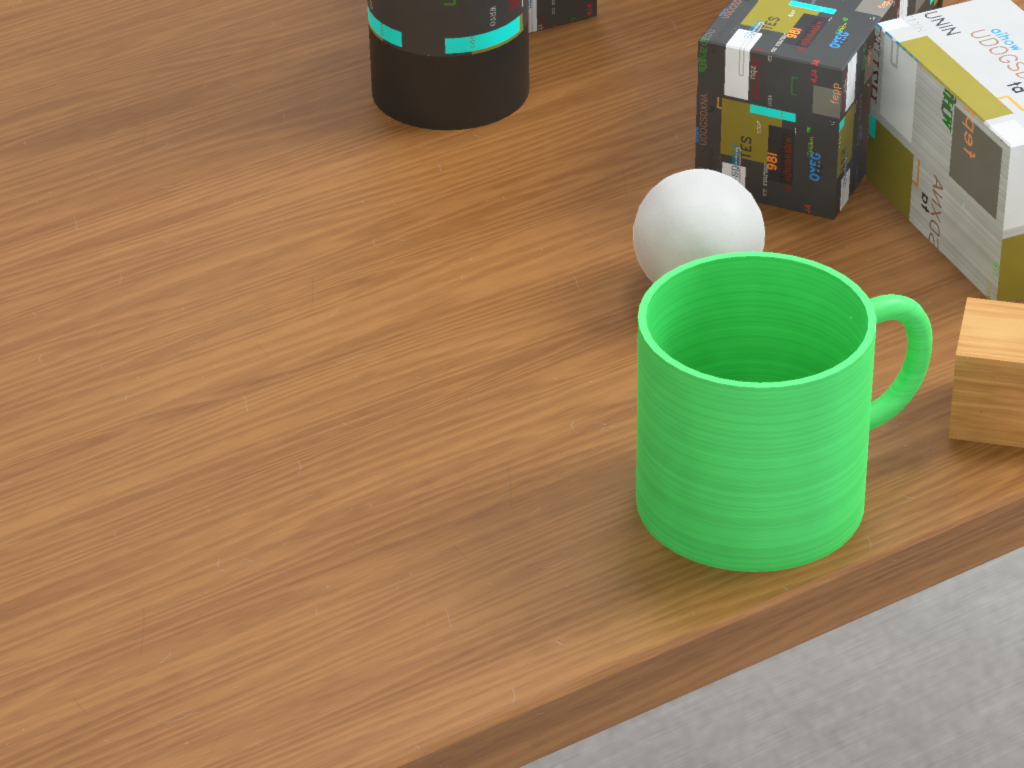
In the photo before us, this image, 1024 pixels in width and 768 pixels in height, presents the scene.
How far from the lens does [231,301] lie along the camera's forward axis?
4.452ft

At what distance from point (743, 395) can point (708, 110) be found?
27.5 centimetres

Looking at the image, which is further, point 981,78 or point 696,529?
point 981,78

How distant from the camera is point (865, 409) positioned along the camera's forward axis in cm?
119.0

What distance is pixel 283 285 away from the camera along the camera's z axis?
4.483 ft

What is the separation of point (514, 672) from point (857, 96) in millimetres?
363

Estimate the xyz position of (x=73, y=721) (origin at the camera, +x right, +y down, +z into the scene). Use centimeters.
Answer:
(-16.0, 12.3, 113.9)

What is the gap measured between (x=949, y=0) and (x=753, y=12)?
0.661 ft

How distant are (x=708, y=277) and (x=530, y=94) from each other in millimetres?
297

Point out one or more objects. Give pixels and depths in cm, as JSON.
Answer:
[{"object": "ball", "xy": [695, 221], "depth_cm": 131.4}, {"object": "box", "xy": [791, 97], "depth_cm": 137.5}]

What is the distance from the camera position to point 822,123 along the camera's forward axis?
1.375m

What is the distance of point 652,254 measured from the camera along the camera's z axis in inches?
52.17

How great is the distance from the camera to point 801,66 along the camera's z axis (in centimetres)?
136.4

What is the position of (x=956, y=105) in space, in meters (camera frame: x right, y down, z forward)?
(0.190, -0.119, 1.331)

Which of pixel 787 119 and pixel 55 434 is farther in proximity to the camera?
pixel 787 119

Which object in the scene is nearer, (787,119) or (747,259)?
(747,259)

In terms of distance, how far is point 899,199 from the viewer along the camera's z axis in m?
1.403

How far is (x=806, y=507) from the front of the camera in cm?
118.9
